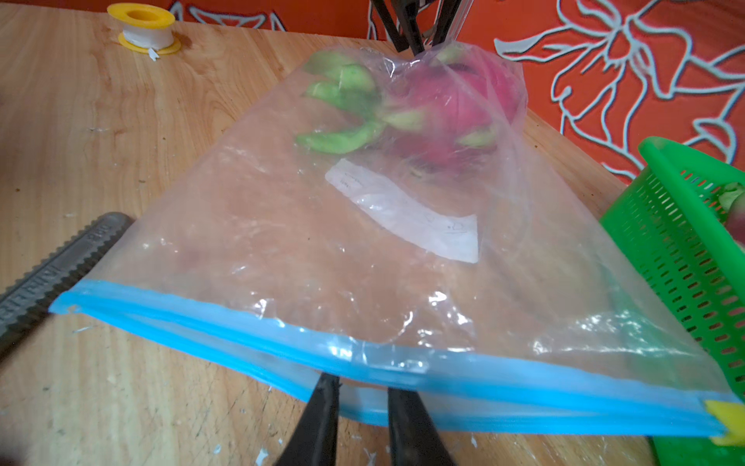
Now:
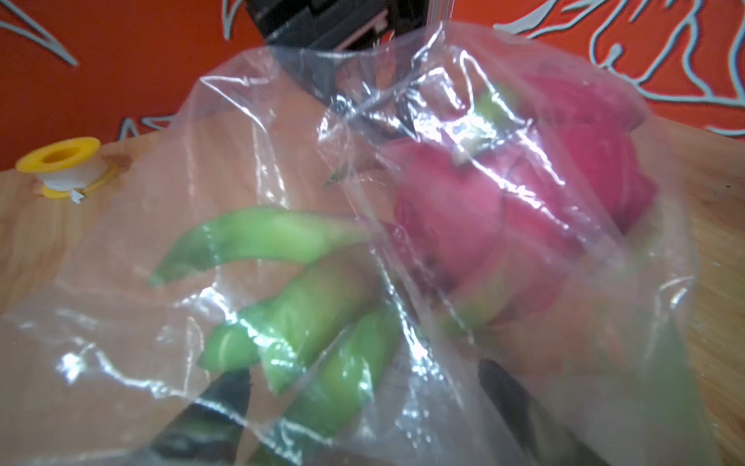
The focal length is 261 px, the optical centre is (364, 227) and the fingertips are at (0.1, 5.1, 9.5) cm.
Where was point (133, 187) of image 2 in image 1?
[199, 64]
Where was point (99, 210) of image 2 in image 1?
[175, 72]
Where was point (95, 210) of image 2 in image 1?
[171, 70]
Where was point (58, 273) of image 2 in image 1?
[155, 105]
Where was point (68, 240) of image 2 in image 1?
[155, 85]
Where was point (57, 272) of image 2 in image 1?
[155, 105]
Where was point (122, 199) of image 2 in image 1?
[192, 70]
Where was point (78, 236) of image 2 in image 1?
[162, 84]
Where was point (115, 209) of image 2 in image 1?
[188, 76]
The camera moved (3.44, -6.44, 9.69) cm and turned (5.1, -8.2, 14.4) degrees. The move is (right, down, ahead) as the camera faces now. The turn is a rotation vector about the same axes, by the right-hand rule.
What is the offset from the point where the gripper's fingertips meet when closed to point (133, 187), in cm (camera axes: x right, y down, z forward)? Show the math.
Match in image 1: (199, 64)
Lens distortion: small
Without the rotation = (199, 64) rotated by (-5.1, 8.2, -14.4) degrees = (225, 141)
Disparity in x = 225 − 133 = 92 px
Pixels from centre = 225 − 364 = -139 px
Depth = (focal length × move right − pixels from centre × move ahead) / disparity = (261 × 3.44 − (-139) × 9.69) / 92 = (897.84 − (-1346.91)) / 92 = 2244.75 / 92 = 24.4 cm
Right of the camera ≈ -21.6 cm
Down from the camera ≈ -3.5 cm
From the fingertips = (right, down, depth) − fingertips = (-21.6, -3.5, 24.4) − (0.1, 5.1, 9.5) = (-21.7, -8.6, 14.9) cm
Between the fingers? no
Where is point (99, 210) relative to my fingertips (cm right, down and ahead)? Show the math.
Match in image 1: (175, 72)
Lens distortion: small
Without the rotation = (175, 72) rotated by (-5.1, 8.2, -14.4) degrees = (207, 154)
Disparity in x = 207 − 99 = 108 px
Pixels from centre = 207 − 364 = -157 px
Depth = (focal length × move right − pixels from centre × move ahead) / disparity = (261 × 3.44 − (-157) × 9.69) / 108 = (897.84 − (-1521.33)) / 108 = 2419.17 / 108 = 22.4 cm
Right of the camera ≈ -22.8 cm
Down from the camera ≈ -1.3 cm
From the fingertips = (right, down, depth) − fingertips = (-22.8, -1.3, 22.4) − (0.1, 5.1, 9.5) = (-22.9, -6.4, 12.9) cm
Between the fingers? no
